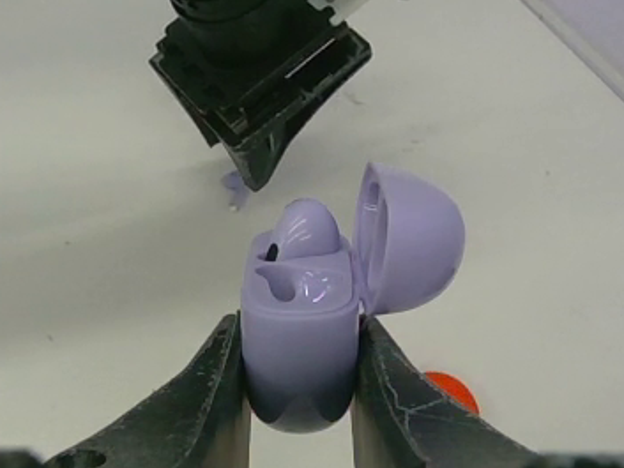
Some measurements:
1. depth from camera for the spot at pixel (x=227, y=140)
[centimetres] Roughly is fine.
The camera is 38 cm from the spot at pixel (x=227, y=140).
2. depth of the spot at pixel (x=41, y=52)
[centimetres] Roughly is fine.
Roughly 54 cm from the viewpoint.
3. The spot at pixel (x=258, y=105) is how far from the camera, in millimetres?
Roughly 381 mm.
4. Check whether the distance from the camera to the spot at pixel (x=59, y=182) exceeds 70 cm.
No
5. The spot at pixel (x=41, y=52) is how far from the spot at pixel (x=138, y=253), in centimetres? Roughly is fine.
My estimate is 21 cm.
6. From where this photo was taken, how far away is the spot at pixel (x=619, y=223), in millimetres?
547 mm or so.
